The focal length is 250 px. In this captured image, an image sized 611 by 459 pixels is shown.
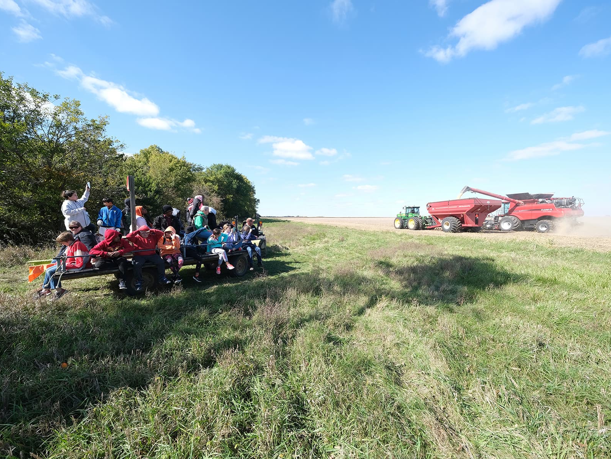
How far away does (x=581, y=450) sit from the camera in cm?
186

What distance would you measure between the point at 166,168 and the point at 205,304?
32045 mm

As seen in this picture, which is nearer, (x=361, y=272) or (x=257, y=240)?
(x=361, y=272)

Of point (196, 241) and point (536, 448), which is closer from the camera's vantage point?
point (536, 448)

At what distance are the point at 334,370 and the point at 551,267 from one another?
775cm

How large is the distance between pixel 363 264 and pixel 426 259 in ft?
7.73

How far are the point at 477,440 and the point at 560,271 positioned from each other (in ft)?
23.0

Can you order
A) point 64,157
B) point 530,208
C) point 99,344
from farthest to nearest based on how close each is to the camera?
point 530,208, point 64,157, point 99,344

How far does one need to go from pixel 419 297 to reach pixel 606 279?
4.71 m

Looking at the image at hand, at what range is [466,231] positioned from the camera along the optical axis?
823 inches

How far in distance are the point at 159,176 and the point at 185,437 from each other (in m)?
33.6

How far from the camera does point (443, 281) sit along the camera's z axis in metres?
6.44

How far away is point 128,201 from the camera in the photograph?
6.85 m

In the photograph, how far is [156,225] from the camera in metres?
6.82

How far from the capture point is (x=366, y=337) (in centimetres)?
373

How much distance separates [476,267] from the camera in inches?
298

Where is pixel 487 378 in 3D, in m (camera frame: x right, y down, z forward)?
(1.97, 1.60, 2.69)

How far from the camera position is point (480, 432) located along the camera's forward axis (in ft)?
6.92

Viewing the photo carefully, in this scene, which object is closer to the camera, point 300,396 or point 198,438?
point 198,438

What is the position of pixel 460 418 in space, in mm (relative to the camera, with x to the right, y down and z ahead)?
(1389, 1684, 2237)

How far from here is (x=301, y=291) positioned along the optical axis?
5.44 metres

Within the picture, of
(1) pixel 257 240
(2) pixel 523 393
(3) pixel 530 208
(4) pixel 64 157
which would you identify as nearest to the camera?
(2) pixel 523 393

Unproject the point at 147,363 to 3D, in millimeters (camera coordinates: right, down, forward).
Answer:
(-1767, 1497, 2887)
